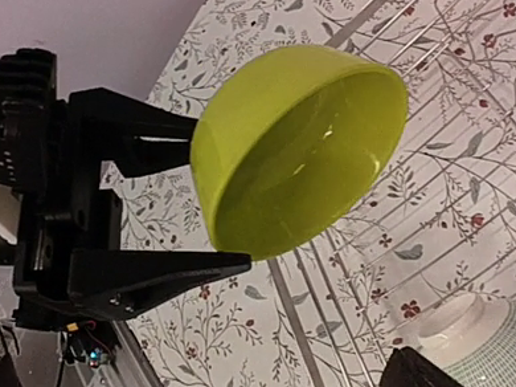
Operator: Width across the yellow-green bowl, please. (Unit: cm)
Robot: My estimate is 9.0 centimetres.
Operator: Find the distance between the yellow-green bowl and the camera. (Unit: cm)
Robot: That's 22.4 centimetres.
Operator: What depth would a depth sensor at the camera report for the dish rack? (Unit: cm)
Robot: 31.5 centimetres from the camera.
